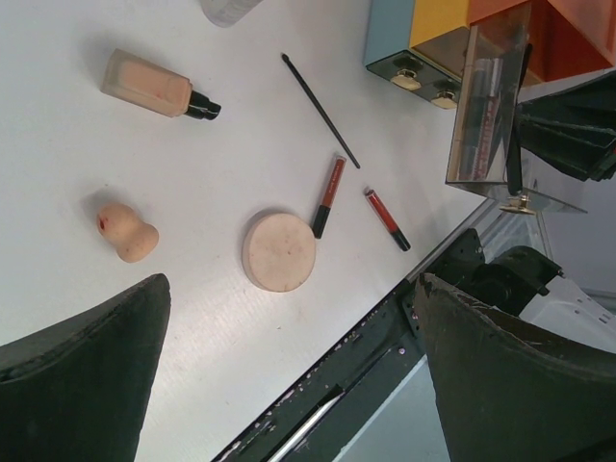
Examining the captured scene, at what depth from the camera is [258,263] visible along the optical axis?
434 millimetres

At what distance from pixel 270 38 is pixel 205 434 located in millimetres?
424

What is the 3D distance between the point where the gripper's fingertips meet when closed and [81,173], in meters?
0.277

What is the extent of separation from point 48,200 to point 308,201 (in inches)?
10.34

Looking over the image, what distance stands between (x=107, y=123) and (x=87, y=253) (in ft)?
0.375

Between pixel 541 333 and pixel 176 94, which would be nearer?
pixel 541 333

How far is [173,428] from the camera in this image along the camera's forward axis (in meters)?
0.399

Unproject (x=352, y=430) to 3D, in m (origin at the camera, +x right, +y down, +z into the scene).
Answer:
(0.057, 0.259, 0.534)

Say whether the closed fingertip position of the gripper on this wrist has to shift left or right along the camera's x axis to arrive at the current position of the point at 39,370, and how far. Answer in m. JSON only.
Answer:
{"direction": "left", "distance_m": 0.042}

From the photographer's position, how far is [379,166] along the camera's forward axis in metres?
0.549

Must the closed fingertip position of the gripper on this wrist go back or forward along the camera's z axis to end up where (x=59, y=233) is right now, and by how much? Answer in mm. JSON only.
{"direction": "forward", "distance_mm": 186}

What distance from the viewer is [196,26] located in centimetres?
39.8

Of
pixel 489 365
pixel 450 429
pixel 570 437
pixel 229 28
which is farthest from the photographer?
pixel 229 28

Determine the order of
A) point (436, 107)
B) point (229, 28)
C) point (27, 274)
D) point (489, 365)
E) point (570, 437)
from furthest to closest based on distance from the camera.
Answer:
1. point (436, 107)
2. point (229, 28)
3. point (27, 274)
4. point (489, 365)
5. point (570, 437)

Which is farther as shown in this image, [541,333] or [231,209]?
[231,209]

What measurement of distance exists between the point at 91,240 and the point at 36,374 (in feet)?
1.027

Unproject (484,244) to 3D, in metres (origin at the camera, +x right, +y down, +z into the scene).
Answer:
(0.294, 0.023, 0.696)

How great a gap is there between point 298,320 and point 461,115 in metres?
0.279

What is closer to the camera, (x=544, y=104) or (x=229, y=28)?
(x=544, y=104)

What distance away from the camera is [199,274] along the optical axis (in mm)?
409

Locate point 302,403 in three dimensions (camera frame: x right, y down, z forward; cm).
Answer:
(-0.7, 20.5, 48.8)

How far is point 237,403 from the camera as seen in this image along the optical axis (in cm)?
43.9

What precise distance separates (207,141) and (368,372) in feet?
1.170

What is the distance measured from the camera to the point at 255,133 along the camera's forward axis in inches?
17.30

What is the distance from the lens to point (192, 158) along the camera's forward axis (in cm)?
40.0

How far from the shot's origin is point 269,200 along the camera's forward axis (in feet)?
1.484

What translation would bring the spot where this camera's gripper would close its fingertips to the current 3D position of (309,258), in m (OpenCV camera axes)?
(0.007, 0.013, 0.324)
